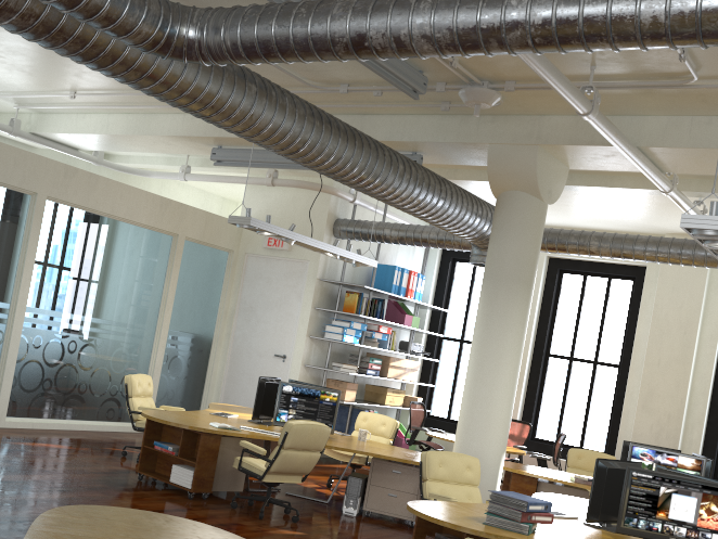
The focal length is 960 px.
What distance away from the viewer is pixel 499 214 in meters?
10.6

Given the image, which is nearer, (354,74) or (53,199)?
(354,74)

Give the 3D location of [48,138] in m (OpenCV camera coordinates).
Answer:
(-4.69, -2.02, 14.11)

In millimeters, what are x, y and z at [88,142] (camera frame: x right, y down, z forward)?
(-4009, -1914, 13975)

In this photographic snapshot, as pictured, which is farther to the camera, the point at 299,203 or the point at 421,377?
the point at 421,377

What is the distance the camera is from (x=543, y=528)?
7421 millimetres

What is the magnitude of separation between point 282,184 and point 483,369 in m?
5.30

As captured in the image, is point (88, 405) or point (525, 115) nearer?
point (525, 115)

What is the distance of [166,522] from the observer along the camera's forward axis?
477 centimetres

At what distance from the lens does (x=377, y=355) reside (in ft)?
53.4

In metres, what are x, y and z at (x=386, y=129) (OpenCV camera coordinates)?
(0.28, -1.56, 11.05)

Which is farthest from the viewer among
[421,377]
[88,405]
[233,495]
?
[421,377]

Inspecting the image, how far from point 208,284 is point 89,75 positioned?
490cm

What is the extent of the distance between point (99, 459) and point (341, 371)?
16.0 feet

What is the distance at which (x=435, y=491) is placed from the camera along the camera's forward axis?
887 centimetres

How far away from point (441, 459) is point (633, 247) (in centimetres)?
469

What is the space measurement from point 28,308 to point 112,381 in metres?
2.04

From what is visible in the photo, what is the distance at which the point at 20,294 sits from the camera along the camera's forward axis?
1164 cm

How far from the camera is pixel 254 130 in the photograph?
25.4ft

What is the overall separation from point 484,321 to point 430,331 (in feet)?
25.3

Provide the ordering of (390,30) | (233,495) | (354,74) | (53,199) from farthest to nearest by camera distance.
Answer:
(53,199) > (233,495) > (354,74) > (390,30)

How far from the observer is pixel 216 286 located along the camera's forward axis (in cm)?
1539

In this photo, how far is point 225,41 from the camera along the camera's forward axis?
578 centimetres
